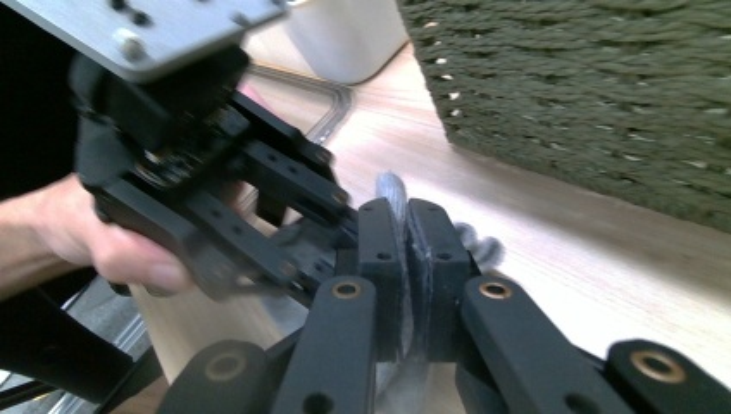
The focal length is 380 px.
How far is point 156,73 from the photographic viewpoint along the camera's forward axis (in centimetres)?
10.8

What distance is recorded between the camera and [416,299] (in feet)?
0.277

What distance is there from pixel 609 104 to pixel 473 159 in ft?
0.261

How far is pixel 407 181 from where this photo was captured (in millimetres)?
212

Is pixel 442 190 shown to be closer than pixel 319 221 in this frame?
No

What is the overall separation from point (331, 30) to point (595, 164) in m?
0.184

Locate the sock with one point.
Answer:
(392, 194)

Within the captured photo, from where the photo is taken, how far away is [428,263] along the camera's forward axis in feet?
0.261

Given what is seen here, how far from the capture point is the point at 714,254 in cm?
12.9

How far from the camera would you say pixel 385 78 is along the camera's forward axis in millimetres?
281

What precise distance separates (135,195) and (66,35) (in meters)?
0.051

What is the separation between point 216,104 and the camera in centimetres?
14.7

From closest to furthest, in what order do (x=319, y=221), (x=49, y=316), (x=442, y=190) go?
(x=319, y=221) < (x=442, y=190) < (x=49, y=316)

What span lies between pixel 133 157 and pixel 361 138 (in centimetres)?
14.5

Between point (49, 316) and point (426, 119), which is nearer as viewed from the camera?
point (426, 119)

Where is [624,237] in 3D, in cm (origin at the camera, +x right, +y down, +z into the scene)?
(10.2, 1.2, 14.5)

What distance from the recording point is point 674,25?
0.094m

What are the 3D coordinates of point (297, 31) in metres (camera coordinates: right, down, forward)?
(-0.048, -0.127, 0.269)
